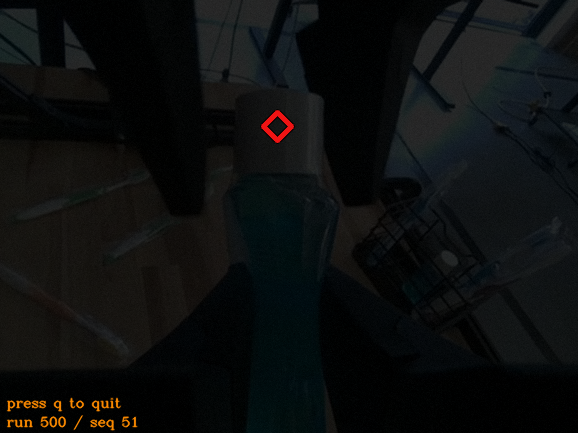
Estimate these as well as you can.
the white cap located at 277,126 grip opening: 2.1cm
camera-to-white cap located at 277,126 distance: 9.6cm
